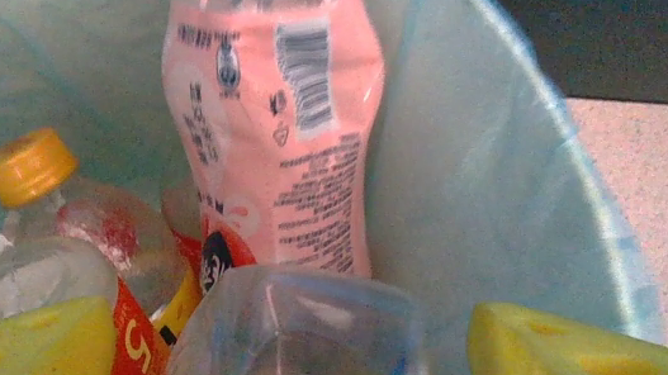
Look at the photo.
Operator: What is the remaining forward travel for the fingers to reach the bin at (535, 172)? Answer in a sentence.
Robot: Only counting the approach direction, the bin at (535, 172) is forward of the fingertip plane by 4.0 centimeters.
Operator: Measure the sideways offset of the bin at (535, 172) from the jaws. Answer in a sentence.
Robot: The side offset from the fingertips to the bin at (535, 172) works out to 6.1 centimeters right.
